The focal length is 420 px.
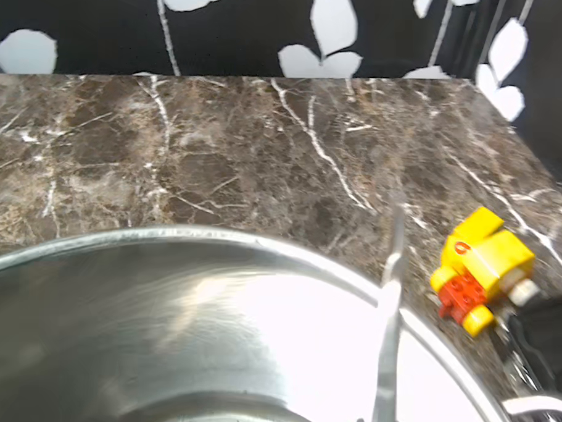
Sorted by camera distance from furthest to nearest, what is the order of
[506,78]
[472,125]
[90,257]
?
[506,78] → [472,125] → [90,257]

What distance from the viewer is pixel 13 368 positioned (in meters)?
0.213

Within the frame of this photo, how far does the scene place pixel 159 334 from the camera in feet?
0.783

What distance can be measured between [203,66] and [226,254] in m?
0.534

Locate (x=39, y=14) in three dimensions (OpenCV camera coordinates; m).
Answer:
(-0.301, -0.238, 0.612)

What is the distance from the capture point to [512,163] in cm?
52.6

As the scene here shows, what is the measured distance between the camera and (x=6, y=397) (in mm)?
221

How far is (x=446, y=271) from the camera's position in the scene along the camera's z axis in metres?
0.366

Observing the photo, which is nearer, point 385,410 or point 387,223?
point 385,410

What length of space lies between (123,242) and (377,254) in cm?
27.3

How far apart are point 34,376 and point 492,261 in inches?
12.20

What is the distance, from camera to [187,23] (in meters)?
0.635

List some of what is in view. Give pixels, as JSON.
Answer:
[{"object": "spoon", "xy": [388, 335]}]

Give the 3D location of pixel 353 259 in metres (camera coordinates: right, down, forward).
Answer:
(0.075, 0.045, 0.407)

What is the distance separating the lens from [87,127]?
534 mm

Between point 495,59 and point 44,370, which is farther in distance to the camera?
point 495,59

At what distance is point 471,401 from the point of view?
15.0 centimetres

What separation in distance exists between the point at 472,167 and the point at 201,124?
356mm
